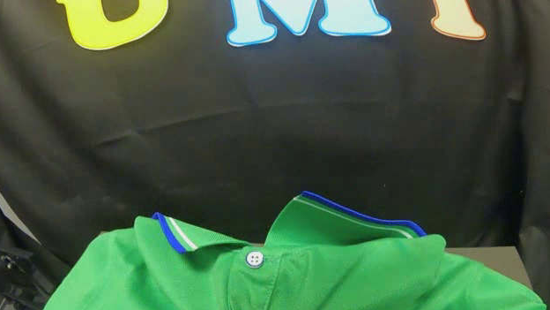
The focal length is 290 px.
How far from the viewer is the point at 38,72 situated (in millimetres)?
571

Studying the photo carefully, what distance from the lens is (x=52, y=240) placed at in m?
0.771

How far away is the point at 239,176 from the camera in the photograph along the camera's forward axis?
77.4cm

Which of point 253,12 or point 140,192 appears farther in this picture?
point 140,192

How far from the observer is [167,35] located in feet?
1.993

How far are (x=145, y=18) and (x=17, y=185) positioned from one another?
0.698m

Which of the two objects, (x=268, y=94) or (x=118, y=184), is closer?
(x=268, y=94)

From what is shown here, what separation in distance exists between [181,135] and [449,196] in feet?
2.501

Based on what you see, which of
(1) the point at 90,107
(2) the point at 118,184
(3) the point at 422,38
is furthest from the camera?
(2) the point at 118,184

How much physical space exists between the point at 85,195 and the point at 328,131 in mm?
735

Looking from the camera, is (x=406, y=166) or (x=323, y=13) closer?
(x=323, y=13)

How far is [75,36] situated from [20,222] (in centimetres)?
73.7

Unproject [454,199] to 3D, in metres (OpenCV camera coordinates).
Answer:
(0.527, 0.111, 0.723)

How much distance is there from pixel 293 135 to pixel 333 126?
102 mm

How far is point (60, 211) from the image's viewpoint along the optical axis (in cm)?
74.1

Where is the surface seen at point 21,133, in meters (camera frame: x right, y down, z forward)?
(-0.730, -0.137, 0.613)

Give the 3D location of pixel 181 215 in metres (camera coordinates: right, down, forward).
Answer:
(-0.283, 0.199, 0.820)

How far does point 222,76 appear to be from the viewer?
659 millimetres

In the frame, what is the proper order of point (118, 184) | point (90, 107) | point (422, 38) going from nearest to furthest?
point (422, 38) → point (90, 107) → point (118, 184)

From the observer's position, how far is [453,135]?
63.9 cm

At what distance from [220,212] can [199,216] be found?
6.9 centimetres

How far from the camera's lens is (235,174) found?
30.37 inches

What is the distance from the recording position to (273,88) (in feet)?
2.183
